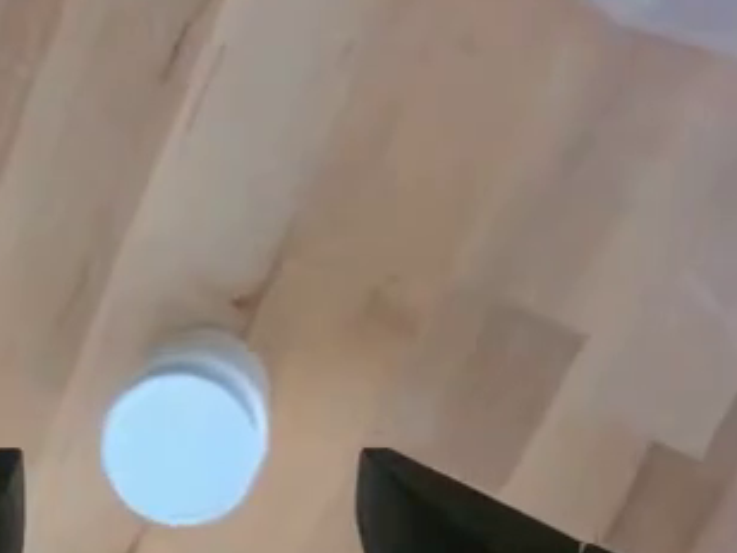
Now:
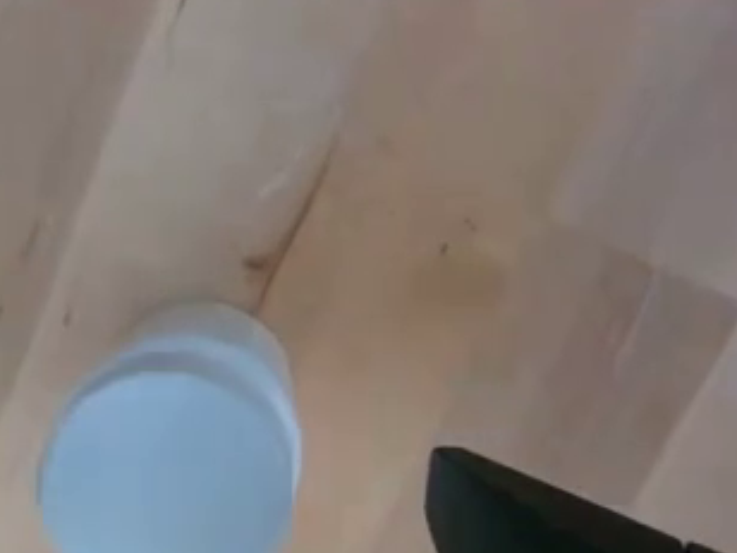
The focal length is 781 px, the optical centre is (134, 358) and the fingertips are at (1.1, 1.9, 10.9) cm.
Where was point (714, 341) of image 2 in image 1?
[565, 361]
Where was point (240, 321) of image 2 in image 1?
[231, 343]
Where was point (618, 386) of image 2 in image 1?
[499, 394]
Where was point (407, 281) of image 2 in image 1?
[349, 317]
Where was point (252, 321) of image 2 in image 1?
[239, 343]
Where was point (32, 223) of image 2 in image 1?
[83, 267]
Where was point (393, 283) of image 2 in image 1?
[340, 318]
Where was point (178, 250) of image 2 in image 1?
[186, 290]
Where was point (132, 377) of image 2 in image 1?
[157, 379]
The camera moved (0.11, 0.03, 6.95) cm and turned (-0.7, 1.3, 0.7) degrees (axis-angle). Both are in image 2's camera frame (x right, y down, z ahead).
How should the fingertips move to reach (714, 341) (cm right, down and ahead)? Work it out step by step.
In image 1: (565, 361)
Lens distortion: small
Corrected for the turn = (565, 361) rotated by (0.7, -1.3, -0.7) degrees = (542, 346)
Parallax in x = 542 - 714 = -172 px
Pixels from centre = 542 - 134 = 408 px
Depth = (focal length × move right - pixels from centre × move ahead) / parallax = (781 × 0.11 - 408 × 6.95) / (-172) = (85.91 - 2835.6) / (-172) = -2749.69 / (-172) = 16.0 cm
Right of the camera ≈ 12.1 cm
Down from the camera ≈ -0.4 cm
Offset = (right, down, depth) - fingertips = (12.1, -0.4, 16.0) - (1.1, 1.9, 10.9) = (11.0, -2.3, 5.1) cm
Between the fingers? no
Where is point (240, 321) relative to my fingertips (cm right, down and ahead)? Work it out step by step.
In image 1: (231, 343)
Lens distortion: small
Corrected for the turn = (231, 343) rotated by (0.7, -1.3, -0.7) degrees = (213, 332)
Parallax in x = 213 - 240 = -27 px
Pixels from centre = 213 - 134 = 79 px
Depth = (focal length × move right - pixels from centre × move ahead) / parallax = (781 × 0.11 - 79 × 6.95) / (-27) = (85.91 - 549.05) / (-27) = -463.14 / (-27) = 17.2 cm
Right of the camera = (x - centre x) × depth / focal length = (240 - 134) × 17.2 / 781 = 2.3 cm
Down from the camera = (y - centre y) × depth / focal length = (321 - 358) × 17.2 / 781 = -0.8 cm
Offset = (right, down, depth) - fingertips = (2.3, -0.8, 17.2) - (1.1, 1.9, 10.9) = (1.2, -2.7, 6.3) cm
Between the fingers? no
